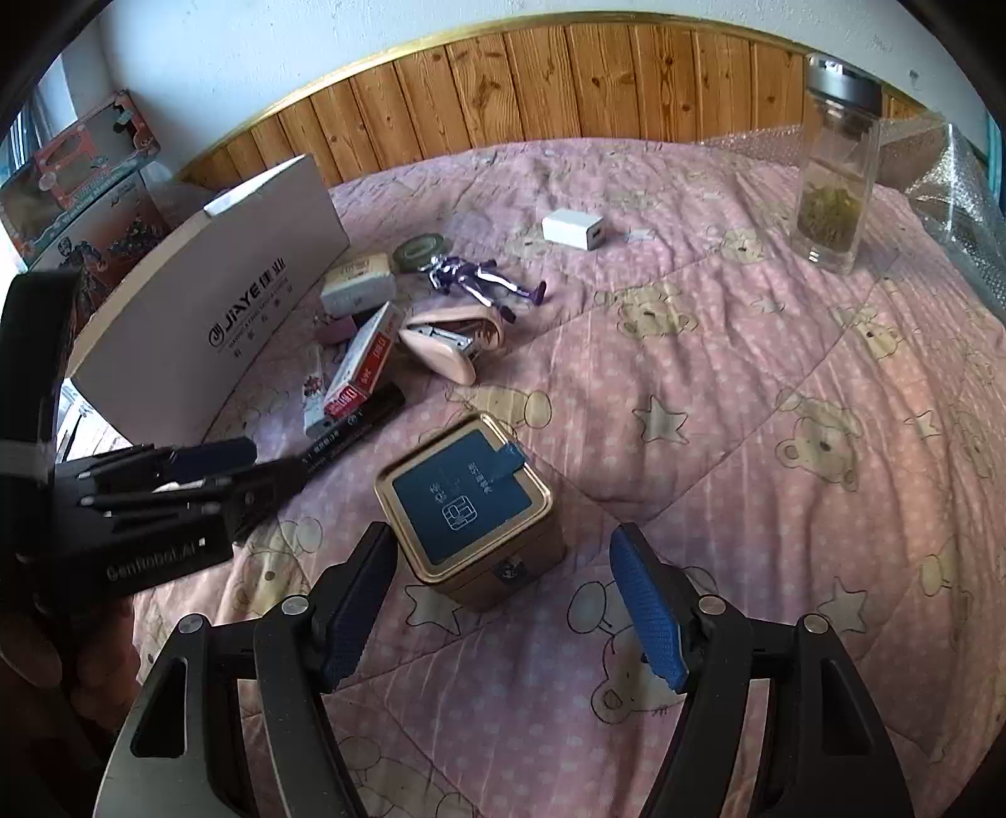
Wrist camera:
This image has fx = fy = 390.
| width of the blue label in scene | 3.1 centimeters |
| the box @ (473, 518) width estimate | 4.6 centimeters |
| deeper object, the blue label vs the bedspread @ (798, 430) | the bedspread |
